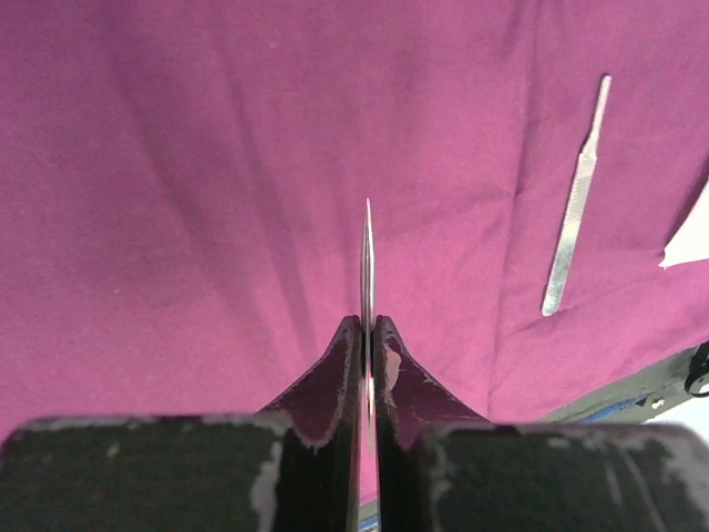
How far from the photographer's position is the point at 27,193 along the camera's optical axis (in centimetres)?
12.7

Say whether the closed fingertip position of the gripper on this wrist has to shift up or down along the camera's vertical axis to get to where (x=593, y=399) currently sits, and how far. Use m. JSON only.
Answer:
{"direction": "down", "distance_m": 0.078}

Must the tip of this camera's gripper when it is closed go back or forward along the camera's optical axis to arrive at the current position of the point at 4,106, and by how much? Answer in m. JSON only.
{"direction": "back", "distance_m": 0.035}

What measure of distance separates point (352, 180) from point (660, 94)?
133 millimetres

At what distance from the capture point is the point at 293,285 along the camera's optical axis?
0.18 m

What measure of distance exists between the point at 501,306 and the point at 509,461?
0.686ft

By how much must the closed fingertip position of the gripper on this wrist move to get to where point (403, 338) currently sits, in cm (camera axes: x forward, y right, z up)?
(7.0, 1.8, -1.4)

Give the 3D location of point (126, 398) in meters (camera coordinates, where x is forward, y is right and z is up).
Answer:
(0.182, -0.085, -0.049)

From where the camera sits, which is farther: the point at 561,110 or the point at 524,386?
the point at 524,386

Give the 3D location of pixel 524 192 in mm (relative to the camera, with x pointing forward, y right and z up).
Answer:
(191, 69, 30)

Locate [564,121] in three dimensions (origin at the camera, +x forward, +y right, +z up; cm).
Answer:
(17.6, 7.9, 5.4)

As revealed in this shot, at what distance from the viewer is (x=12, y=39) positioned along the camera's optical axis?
108 millimetres

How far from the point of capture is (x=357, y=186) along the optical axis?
0.531 ft

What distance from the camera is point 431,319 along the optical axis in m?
0.22

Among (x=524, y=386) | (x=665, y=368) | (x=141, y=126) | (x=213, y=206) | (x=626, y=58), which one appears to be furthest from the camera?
(x=665, y=368)

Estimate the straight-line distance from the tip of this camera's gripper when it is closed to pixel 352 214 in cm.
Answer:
4.2

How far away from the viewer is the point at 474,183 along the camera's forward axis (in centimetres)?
17.9

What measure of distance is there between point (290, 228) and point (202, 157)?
38 mm

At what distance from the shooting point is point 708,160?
0.22 m

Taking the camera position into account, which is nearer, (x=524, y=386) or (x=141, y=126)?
(x=141, y=126)

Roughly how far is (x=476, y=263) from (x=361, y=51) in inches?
4.14

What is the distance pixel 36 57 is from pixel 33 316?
78 millimetres

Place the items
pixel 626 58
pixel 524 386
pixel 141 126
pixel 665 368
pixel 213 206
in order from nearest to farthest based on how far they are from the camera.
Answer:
1. pixel 141 126
2. pixel 213 206
3. pixel 626 58
4. pixel 524 386
5. pixel 665 368

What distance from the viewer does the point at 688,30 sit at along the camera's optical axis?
17.1cm

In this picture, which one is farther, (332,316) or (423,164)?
(332,316)

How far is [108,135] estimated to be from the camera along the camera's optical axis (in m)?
0.13

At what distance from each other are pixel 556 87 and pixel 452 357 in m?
0.14
